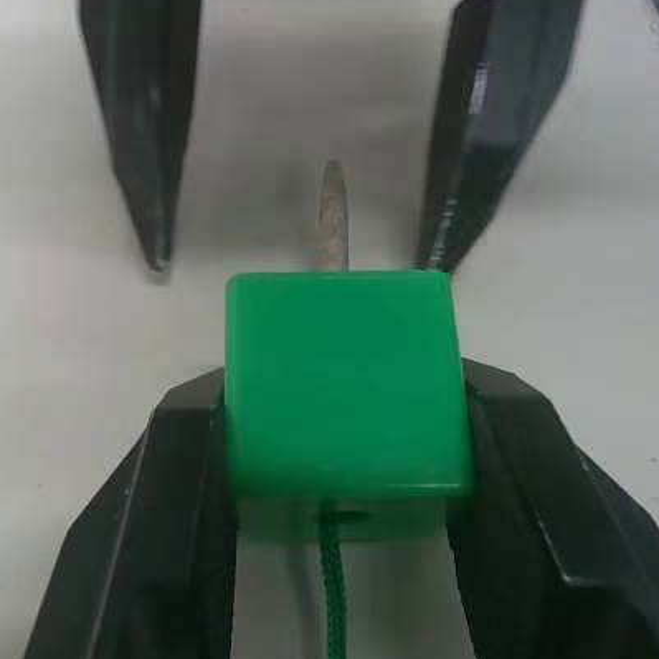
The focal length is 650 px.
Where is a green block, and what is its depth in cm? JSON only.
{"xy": [344, 370], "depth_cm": 7.6}
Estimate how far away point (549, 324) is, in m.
0.11
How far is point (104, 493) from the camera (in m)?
0.07
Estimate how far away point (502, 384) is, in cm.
8.1
